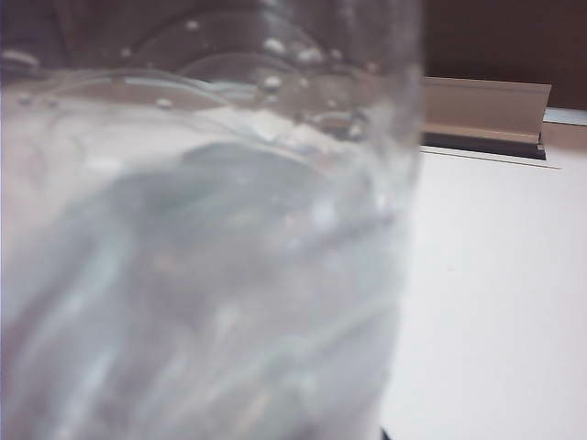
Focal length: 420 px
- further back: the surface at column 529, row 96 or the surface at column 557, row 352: the surface at column 529, row 96
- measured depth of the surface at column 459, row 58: 508 mm
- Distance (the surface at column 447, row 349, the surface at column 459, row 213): 148 mm
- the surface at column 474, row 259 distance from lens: 274 mm
